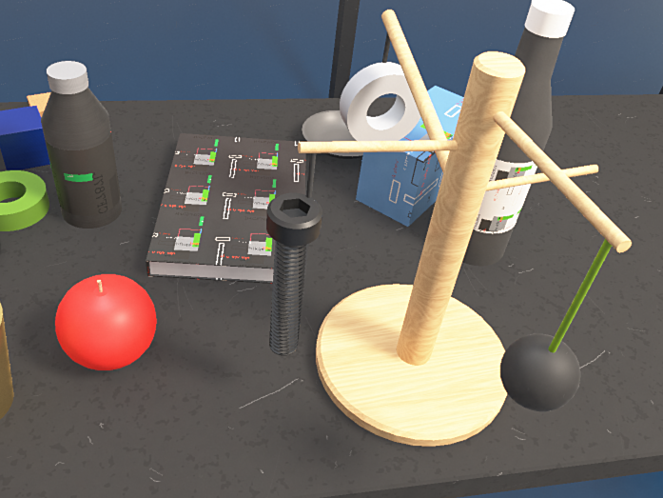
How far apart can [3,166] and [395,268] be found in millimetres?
400

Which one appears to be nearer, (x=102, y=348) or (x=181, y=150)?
(x=102, y=348)

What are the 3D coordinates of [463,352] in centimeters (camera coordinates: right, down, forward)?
(10.3, 8.1, 51.2)

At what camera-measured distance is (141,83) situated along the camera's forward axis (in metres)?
2.453

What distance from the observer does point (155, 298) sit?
1.766 ft

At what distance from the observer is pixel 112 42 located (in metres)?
2.669

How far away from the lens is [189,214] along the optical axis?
1.940 ft

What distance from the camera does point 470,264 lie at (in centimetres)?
60.9

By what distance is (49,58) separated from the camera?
8.272 ft

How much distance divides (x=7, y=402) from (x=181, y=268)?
0.170 meters

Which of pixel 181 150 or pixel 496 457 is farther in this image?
pixel 181 150

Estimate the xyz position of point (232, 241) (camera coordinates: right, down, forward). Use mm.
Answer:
(-86, -7, 571)

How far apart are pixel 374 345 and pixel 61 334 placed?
228 mm

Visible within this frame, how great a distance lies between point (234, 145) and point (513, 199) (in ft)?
0.947

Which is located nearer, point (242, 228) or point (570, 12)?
point (570, 12)

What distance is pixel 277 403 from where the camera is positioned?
18.76 inches

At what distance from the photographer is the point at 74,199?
0.568 m
